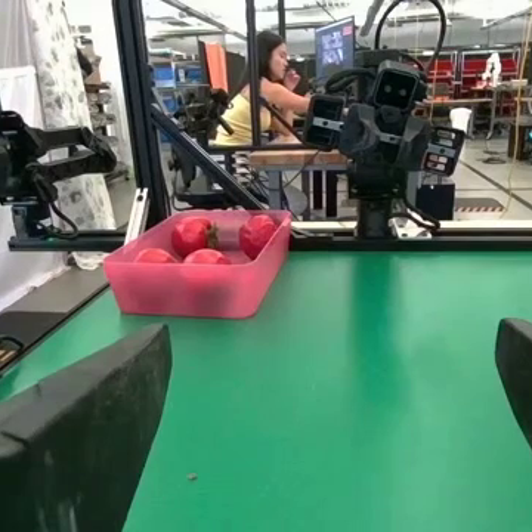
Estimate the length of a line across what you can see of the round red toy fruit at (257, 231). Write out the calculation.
Real size ~ 6.2 cm
Edge pixels: (241, 249), (270, 219)
Apparent size = sqrt((270 - 241)**2 + (249 - 219)**2) = 42 px
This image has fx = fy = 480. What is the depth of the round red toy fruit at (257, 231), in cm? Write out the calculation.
Depth = focal length * real size / apparent size = 480 * 6.2 / 42 = 70.9 cm
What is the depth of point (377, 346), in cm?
47.4
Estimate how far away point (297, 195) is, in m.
2.72
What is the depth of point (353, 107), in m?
0.55
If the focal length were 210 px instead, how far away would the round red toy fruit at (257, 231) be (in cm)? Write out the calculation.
Depth = focal length * real size / apparent size = 210 * 6.2 / 42 = 31.0 cm
